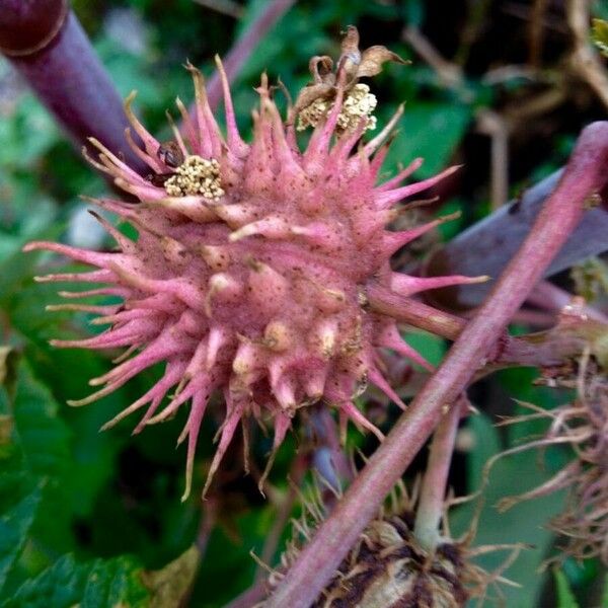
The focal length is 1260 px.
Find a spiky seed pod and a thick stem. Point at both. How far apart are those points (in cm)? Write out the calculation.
Spiky seed pod: pixel (250, 267), depth ≈ 8.1 cm
Thick stem: pixel (438, 478), depth ≈ 9.2 cm
Difference across the image ≈ 2.0 cm
Depth difference = 9.2 - 8.1 = 1.1 cm
Straight-line distance = √(difference across the image² + depth difference²) = √(2.0² + 1.1²) = 2.3 cm
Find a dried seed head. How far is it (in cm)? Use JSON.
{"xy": [391, 564], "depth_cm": 9.0}
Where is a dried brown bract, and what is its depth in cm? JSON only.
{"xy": [340, 77], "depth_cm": 8.9}
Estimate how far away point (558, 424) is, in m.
0.083
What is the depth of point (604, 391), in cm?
8.3
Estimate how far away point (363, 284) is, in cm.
8.6
